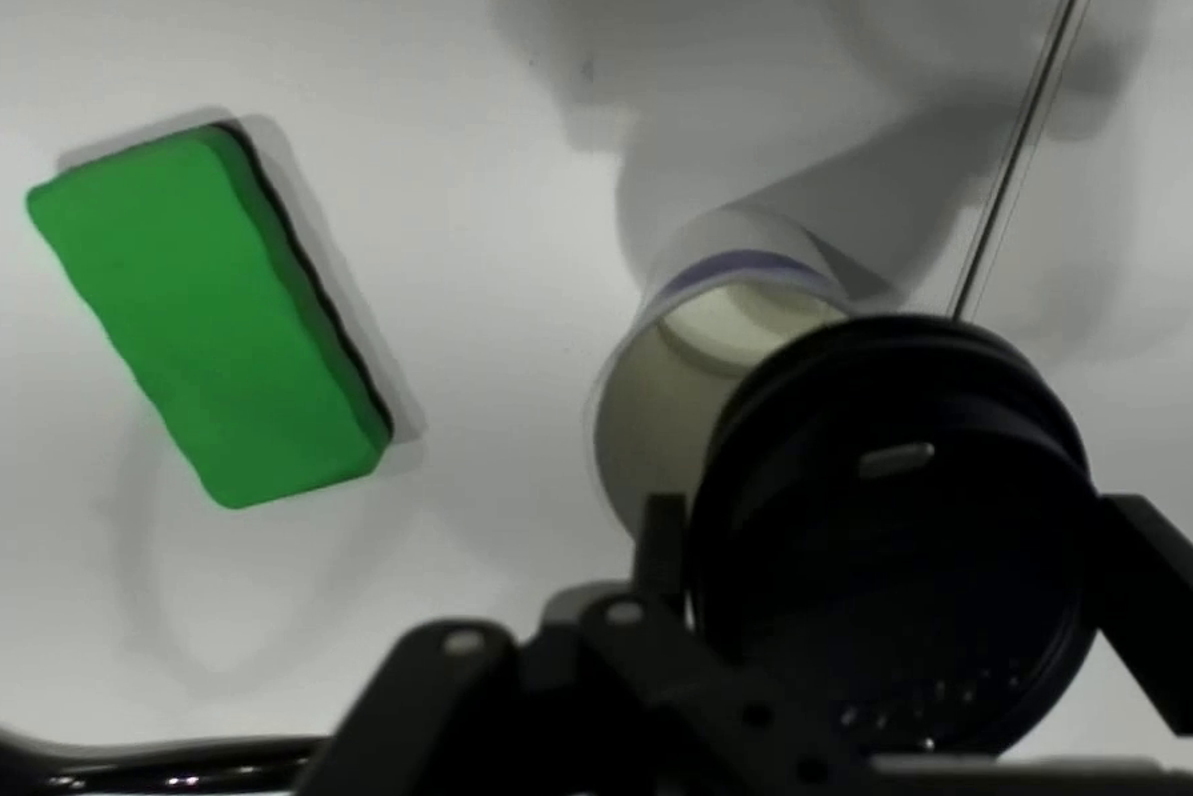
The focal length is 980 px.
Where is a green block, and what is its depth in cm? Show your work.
Location: (212, 320)
Opposite edges: (123, 152), (298, 492)
Size in the image = sqrt((298 - 123)^2 + (492 - 152)^2) = 382 px
Actual size: about 10.3 cm
Depth = focal length * actual size / size in the image = 980 * 10.3 / 382 = 26.4 cm
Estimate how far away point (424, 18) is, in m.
0.250
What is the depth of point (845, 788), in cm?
8.4
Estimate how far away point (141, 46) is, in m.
0.252
